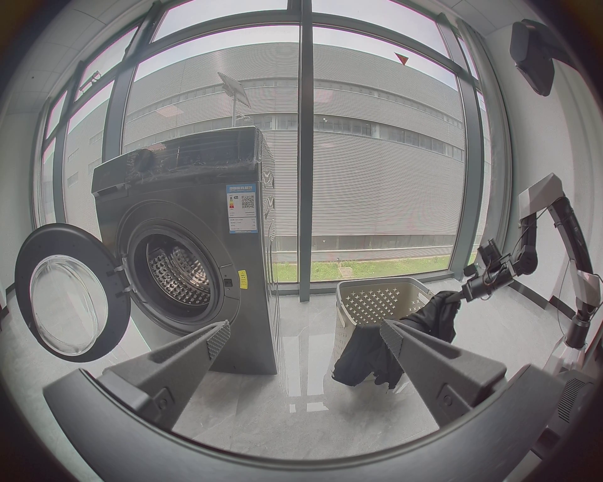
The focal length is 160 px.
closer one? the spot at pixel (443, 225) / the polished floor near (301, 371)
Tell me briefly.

Looks like the polished floor near (301, 371).

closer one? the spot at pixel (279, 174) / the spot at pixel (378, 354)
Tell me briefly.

Looks like the spot at pixel (378, 354).

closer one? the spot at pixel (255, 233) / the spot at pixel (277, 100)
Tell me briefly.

Looks like the spot at pixel (255, 233).

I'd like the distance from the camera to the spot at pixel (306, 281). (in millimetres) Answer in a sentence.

The spot at pixel (306, 281) sits about 1010 mm away.

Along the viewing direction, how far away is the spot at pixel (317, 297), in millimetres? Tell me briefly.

1092 mm, roughly.

